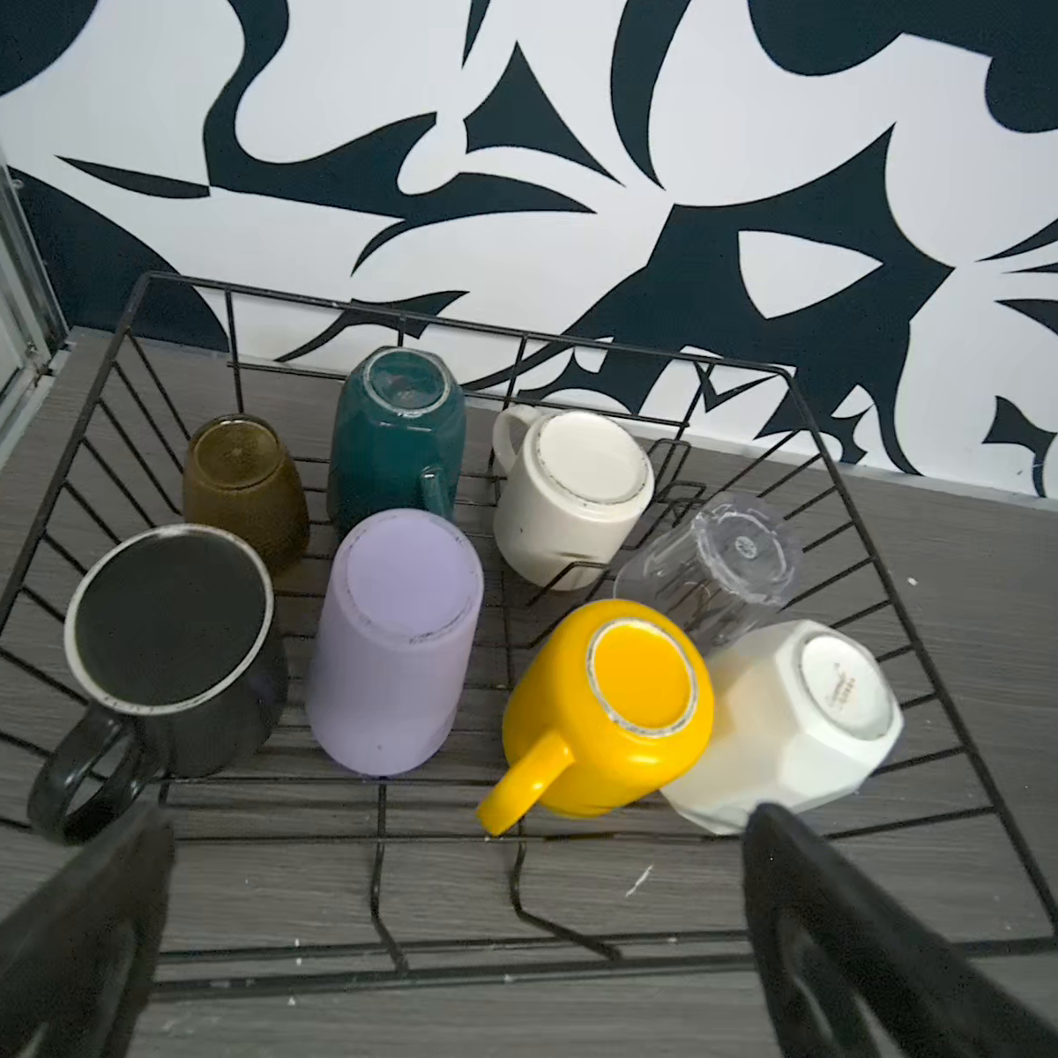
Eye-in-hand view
From the camera's viewpoint, would 'go left of the black mug at pixel (173, 644)' be a good hint for finding the yellow mug at pixel (607, 711)?
Answer:
No
If the camera photo were rotated 360 degrees, which side of the black mug at pixel (173, 644) would the lilac tumbler appear on: right or left?
Answer:
Right
If the image were flipped so that left becomes right, which side of the yellow mug at pixel (607, 711) would the lilac tumbler be on, right or left?
Answer:
Right
